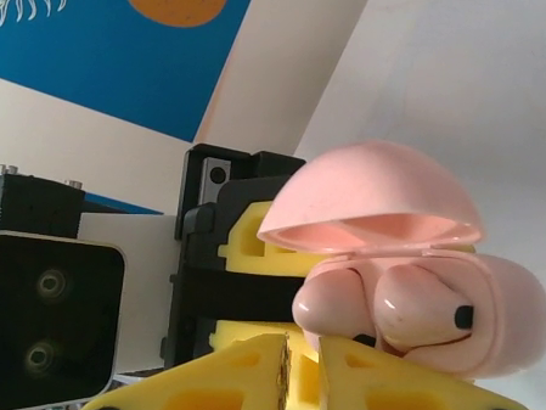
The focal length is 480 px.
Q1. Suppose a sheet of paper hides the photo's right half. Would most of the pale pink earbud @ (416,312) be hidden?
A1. yes

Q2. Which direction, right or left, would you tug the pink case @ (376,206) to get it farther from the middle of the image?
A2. right

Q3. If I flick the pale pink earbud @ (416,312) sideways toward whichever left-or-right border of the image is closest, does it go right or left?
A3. right

